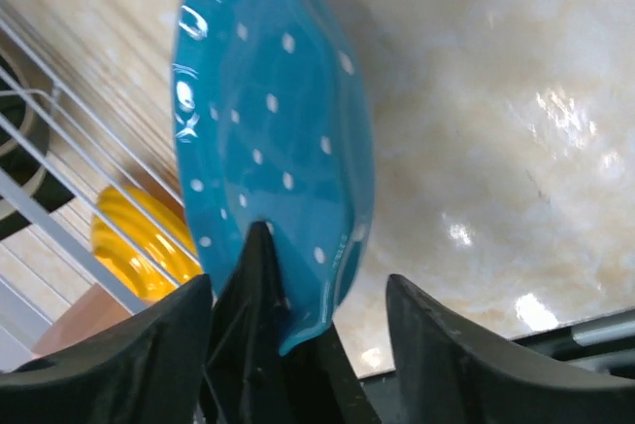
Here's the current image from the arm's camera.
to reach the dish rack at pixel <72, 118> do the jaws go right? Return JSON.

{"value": false}

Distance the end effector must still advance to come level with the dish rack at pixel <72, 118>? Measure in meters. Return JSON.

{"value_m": 0.235}

